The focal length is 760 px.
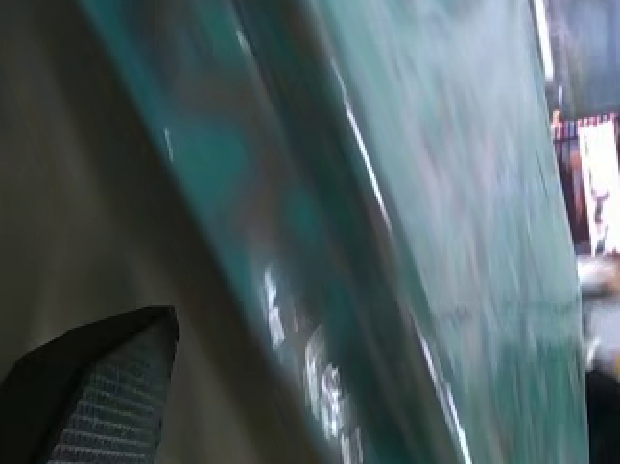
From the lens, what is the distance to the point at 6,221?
0.093 m

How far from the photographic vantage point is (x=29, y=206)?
9.6 cm

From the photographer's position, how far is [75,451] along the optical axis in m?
0.070

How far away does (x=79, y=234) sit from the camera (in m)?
0.103

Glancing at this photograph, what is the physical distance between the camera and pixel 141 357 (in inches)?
3.37

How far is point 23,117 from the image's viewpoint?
9.6 centimetres

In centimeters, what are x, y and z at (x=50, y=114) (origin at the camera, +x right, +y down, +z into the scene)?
(-3.3, -1.5, 10.0)

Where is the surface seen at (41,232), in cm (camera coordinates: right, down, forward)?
(-3.4, 0.0, 9.7)

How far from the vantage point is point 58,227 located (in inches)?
3.93

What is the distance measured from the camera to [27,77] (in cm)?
9.7

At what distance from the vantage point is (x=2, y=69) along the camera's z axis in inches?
3.69
